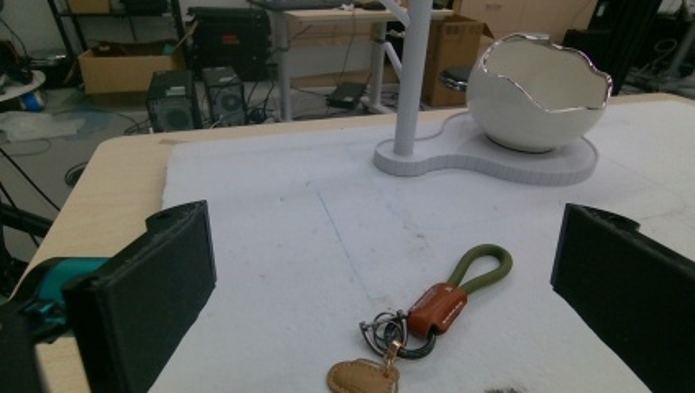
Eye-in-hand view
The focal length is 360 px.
Input: Compared with point column 477, row 36, is point column 225, row 321 closer to the camera? Yes or no?
Output: Yes.
Input: Camera-to-point column 431, row 338 range? Use cm. Answer in a sentence.
Output: Point column 431, row 338 sits about 19.3 cm away.
Input: Out of point column 579, row 103 and point column 420, row 113, which one is the farther away? Answer in a sentence.
Output: The farther one is point column 420, row 113.
Input: Which sits in front relative to the camera, point column 515, row 61 or point column 482, row 27? Answer in a sentence.
Output: It's point column 515, row 61.
